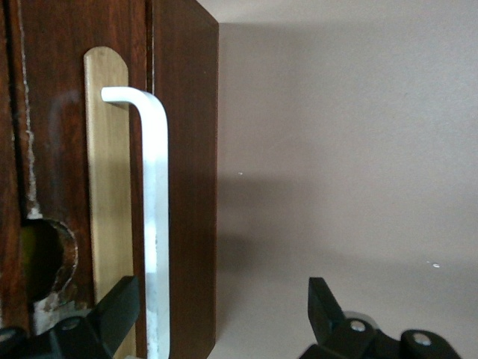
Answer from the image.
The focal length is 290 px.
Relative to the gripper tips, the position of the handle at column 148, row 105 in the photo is higher.
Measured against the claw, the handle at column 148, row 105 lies left.
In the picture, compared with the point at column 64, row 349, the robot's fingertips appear higher.
